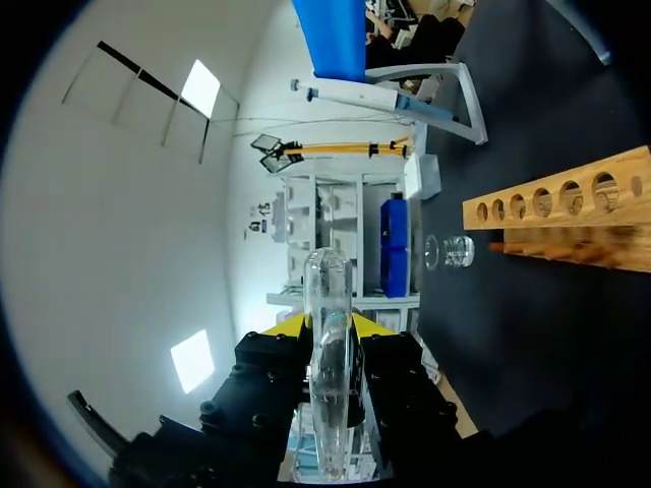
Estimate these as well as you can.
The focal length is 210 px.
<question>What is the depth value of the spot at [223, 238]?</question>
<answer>Approx. 254 cm</answer>
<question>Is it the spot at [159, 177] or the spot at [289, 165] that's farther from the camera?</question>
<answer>The spot at [289, 165]</answer>
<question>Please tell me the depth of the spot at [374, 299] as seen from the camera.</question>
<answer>Approx. 181 cm</answer>
